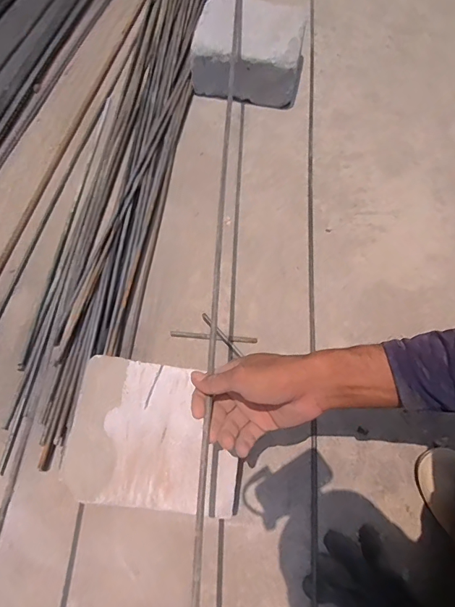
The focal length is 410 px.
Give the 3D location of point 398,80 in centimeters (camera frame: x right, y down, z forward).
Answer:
(36.3, -47.1, 88.9)

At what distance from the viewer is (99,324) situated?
24.44 inches

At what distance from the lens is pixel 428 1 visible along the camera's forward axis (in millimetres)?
1015

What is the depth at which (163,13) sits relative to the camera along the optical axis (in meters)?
0.964

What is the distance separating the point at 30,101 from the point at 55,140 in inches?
5.38

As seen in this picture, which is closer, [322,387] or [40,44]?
[322,387]

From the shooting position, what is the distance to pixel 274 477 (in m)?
0.547

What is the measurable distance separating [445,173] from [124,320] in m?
0.647

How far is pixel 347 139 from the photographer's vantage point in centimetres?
81.1

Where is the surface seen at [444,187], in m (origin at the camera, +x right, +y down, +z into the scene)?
(0.404, -0.214, 0.767)

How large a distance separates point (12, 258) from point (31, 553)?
1.458 feet

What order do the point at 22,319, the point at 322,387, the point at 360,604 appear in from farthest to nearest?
the point at 22,319 > the point at 360,604 > the point at 322,387

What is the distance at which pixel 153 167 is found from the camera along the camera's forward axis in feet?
2.484

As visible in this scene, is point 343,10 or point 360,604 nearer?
point 360,604

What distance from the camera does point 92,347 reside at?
0.604m

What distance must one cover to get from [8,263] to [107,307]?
201 millimetres

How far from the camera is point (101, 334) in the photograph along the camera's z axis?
614 mm

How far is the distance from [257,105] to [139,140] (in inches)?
9.84

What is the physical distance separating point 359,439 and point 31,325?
519 millimetres

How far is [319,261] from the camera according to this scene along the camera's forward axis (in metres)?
0.691

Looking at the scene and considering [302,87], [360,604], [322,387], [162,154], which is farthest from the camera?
[302,87]

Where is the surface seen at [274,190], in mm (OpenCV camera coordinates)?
(86, -204, 757)
